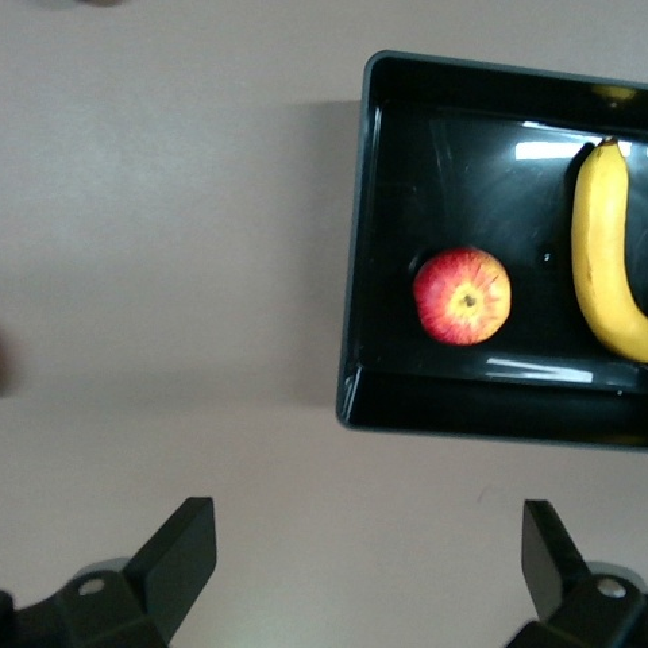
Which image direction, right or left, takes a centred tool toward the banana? right
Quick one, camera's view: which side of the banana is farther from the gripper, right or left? right
